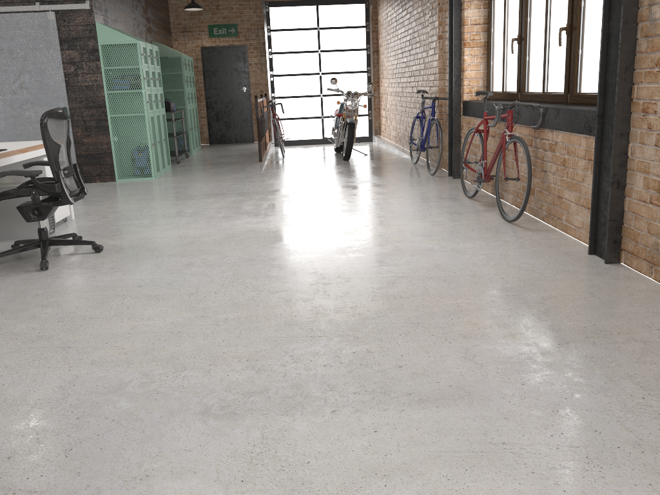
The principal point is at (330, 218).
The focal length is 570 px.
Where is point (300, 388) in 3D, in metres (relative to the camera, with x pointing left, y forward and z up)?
(0.12, 2.23, -0.66)

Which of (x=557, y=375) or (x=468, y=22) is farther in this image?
(x=468, y=22)

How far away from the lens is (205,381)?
2312 millimetres

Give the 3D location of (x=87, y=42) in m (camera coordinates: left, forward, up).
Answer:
(3.16, 7.42, 2.28)

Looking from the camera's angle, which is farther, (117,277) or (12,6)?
(12,6)

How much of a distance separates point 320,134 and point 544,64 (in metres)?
8.21

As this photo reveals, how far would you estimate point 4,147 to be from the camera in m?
4.76

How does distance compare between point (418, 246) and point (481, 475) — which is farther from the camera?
point (418, 246)

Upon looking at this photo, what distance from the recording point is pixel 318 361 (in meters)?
2.44

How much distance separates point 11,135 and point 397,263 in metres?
6.23

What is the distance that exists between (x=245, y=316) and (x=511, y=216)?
255 centimetres

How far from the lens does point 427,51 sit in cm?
811

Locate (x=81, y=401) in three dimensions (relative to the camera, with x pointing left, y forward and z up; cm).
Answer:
(96, 220, -71)

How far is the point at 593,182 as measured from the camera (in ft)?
11.8

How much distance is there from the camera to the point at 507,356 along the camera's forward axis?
94.7 inches

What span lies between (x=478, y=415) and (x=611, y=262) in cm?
200

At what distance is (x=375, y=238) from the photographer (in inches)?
172

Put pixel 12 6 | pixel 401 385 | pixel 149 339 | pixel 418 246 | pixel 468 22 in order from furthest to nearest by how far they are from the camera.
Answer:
pixel 12 6 > pixel 468 22 > pixel 418 246 > pixel 149 339 > pixel 401 385

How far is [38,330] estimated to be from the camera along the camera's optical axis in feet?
9.51

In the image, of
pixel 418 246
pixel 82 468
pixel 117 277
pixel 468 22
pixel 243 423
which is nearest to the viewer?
pixel 82 468

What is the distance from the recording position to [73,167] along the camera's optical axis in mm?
4359

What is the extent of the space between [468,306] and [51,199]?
301 centimetres

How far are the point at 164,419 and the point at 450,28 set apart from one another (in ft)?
19.0
